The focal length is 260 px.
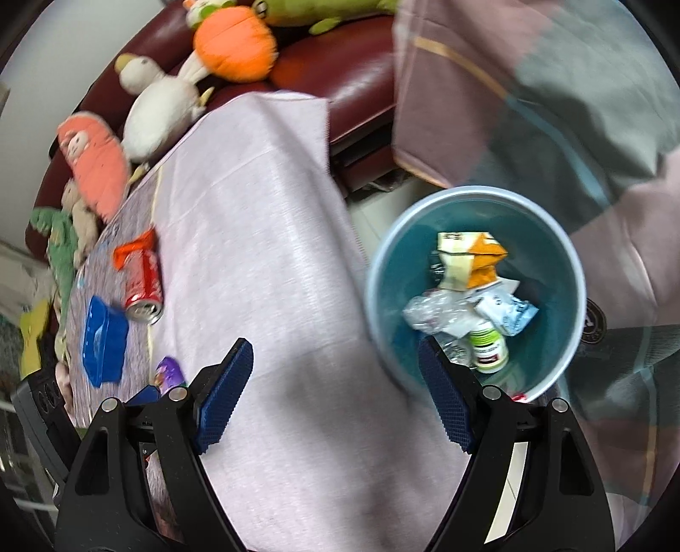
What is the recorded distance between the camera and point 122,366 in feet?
0.998

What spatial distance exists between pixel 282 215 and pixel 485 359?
318mm

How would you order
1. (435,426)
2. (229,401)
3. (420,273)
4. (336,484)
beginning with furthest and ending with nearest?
(420,273)
(435,426)
(336,484)
(229,401)

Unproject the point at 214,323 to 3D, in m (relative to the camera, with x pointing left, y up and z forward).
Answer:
(0.125, -0.051, 0.244)

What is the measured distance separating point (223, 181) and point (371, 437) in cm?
33.7

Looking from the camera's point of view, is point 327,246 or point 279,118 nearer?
point 327,246

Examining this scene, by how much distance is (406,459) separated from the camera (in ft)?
0.520

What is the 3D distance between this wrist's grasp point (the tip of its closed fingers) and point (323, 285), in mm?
92

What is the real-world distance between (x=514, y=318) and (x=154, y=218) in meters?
0.588

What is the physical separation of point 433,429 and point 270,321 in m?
0.197

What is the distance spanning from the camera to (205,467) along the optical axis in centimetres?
19.6

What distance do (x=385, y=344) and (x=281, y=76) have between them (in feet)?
2.266

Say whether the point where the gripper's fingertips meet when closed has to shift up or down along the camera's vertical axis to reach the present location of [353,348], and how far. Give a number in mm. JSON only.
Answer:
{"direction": "down", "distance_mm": 21}

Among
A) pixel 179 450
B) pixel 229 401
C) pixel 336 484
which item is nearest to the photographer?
pixel 179 450

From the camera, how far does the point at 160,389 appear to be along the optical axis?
21.6 centimetres

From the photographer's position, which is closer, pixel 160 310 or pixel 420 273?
pixel 160 310

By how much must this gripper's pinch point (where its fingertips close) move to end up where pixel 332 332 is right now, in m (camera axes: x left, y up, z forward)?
(0.004, -0.009, 0.069)

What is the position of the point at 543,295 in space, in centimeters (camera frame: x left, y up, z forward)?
(-27.2, -2.9, 26.2)

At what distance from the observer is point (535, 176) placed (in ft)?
0.739

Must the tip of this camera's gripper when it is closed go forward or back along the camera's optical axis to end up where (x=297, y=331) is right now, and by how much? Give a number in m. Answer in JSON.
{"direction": "forward", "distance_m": 0.077}

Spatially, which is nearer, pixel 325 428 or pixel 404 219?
pixel 325 428

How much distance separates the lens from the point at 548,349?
8.35 inches

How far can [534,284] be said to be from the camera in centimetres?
28.1

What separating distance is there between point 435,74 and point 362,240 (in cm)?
56.7

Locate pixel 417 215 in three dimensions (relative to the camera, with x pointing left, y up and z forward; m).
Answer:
(-0.089, 0.064, 0.270)

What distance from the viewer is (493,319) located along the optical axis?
0.928 ft

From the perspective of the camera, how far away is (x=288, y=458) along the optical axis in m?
0.174
